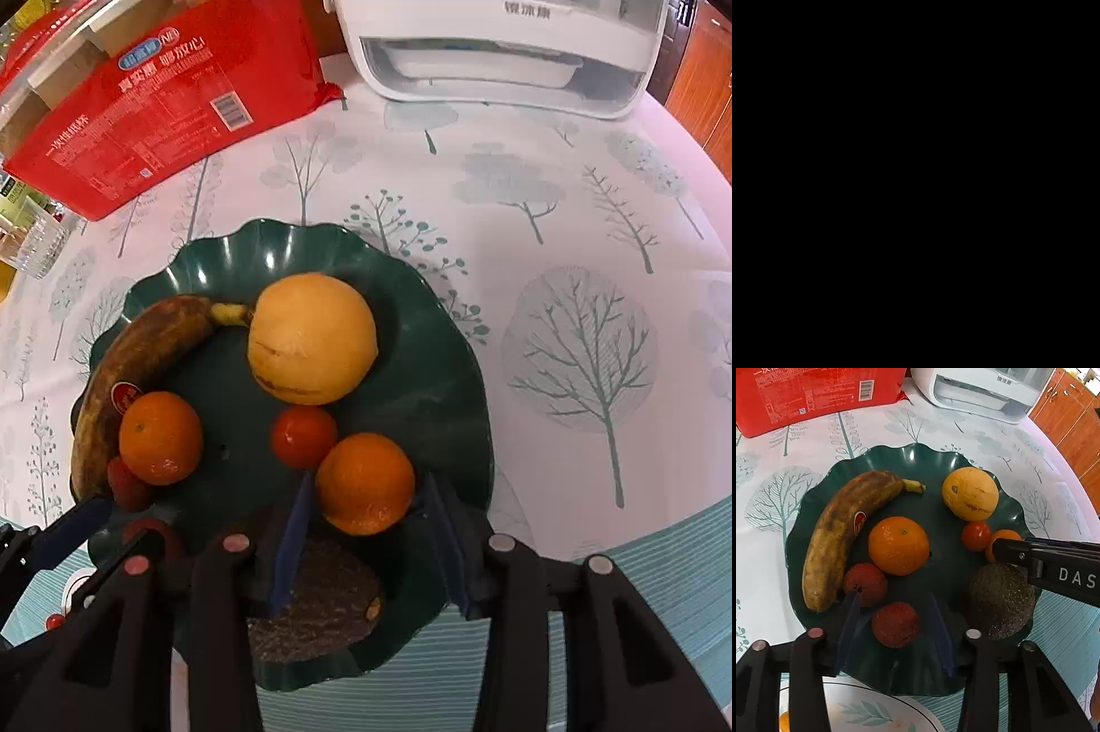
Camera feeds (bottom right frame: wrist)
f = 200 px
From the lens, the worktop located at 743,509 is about 17.6 centimeters away.
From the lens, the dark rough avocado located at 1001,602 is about 11.2 centimeters away.
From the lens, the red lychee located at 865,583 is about 13.4 centimeters away.
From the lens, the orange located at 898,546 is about 13.6 centimeters away.
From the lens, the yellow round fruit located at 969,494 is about 15.4 centimeters away.
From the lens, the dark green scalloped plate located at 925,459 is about 20.0 centimeters away.
